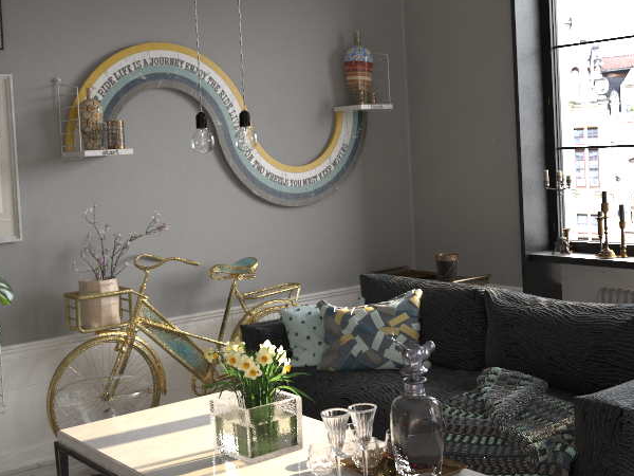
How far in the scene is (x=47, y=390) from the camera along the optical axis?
4.72m

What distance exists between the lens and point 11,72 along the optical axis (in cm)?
452

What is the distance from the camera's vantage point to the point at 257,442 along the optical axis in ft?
9.60

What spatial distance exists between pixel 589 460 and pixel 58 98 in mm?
3025

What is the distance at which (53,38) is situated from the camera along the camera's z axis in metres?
4.64

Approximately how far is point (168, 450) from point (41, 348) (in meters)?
1.80

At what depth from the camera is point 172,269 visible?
16.8ft

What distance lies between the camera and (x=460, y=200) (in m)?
5.79

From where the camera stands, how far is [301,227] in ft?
18.4

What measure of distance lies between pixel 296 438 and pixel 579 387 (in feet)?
4.49

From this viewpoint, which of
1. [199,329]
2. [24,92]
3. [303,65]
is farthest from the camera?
[303,65]

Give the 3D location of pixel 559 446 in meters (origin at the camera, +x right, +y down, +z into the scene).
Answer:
(0.84, 0.72, 3.24)

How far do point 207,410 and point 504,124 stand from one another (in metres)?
2.74

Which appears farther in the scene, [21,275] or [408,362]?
[21,275]

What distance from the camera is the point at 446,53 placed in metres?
5.75

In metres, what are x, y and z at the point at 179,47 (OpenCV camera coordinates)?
(-0.74, -1.03, 5.02)

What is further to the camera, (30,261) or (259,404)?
(30,261)

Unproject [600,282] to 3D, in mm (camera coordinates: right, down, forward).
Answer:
(1634, 258, 5352)

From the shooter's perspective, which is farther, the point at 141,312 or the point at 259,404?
the point at 141,312

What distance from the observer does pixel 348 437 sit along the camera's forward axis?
9.65 feet

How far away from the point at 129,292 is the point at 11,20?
1.43m

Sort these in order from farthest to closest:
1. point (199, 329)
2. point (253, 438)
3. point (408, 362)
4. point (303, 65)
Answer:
point (303, 65) → point (199, 329) → point (253, 438) → point (408, 362)

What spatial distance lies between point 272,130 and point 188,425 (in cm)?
245
